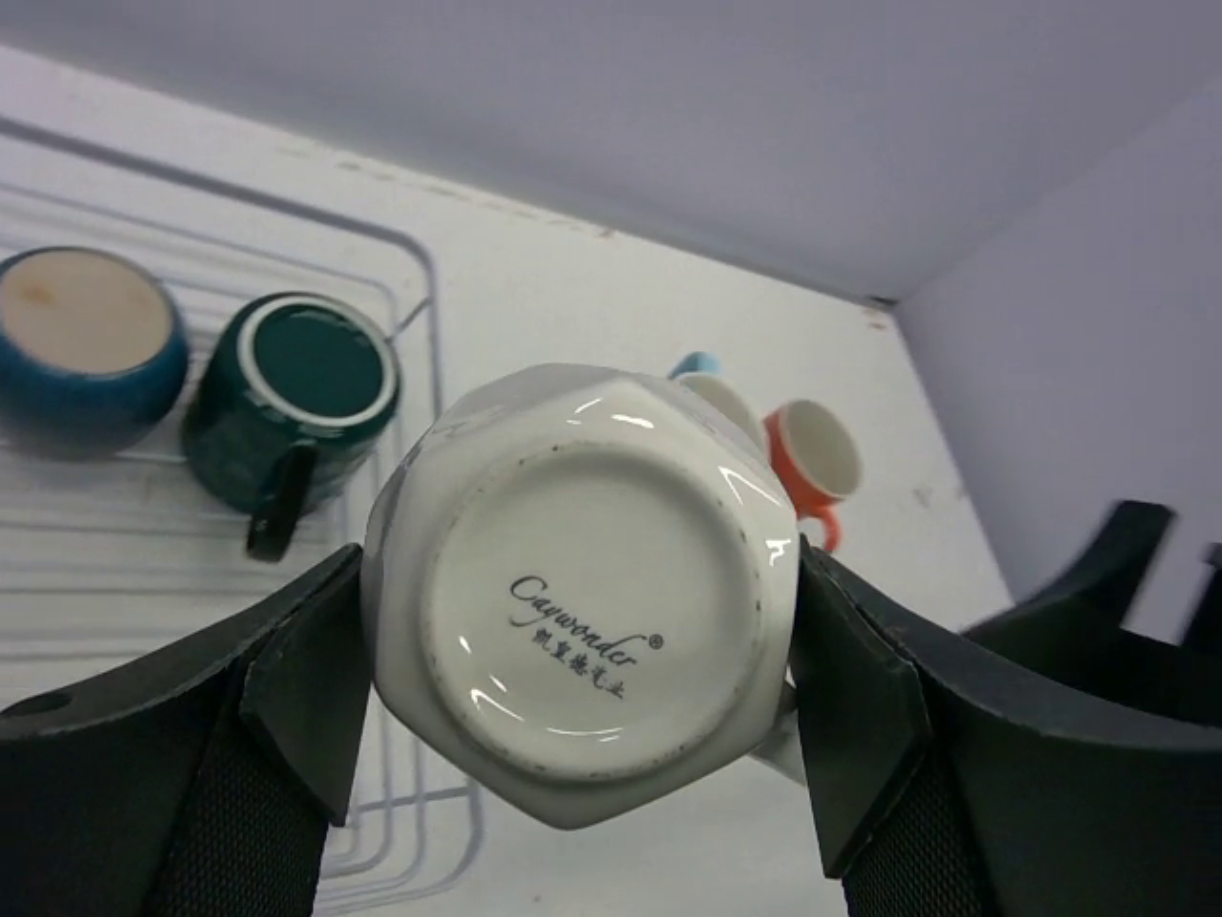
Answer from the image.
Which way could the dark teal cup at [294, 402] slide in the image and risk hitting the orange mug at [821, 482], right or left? right
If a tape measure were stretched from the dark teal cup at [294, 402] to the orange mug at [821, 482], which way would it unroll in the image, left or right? right
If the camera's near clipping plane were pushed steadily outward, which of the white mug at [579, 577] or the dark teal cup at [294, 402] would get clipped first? the white mug
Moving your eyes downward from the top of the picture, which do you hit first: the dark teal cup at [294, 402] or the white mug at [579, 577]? the dark teal cup
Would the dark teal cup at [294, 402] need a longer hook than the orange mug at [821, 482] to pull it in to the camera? no
